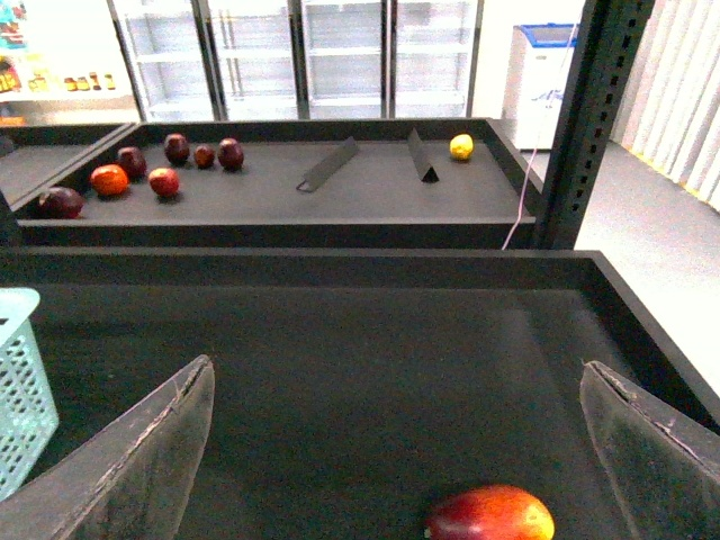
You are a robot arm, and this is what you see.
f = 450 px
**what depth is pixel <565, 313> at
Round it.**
71 cm

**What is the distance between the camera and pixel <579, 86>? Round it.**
64 cm

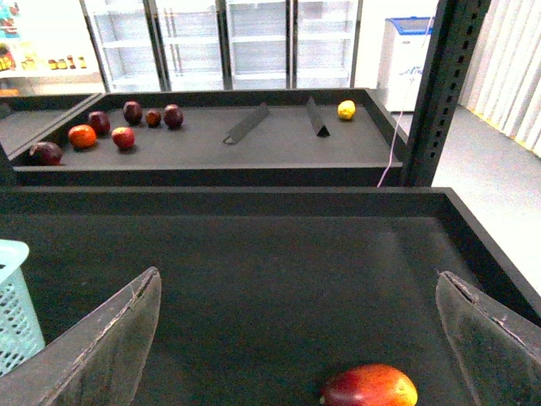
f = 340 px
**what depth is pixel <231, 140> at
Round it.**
111 cm

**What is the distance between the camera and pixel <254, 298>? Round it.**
58 cm

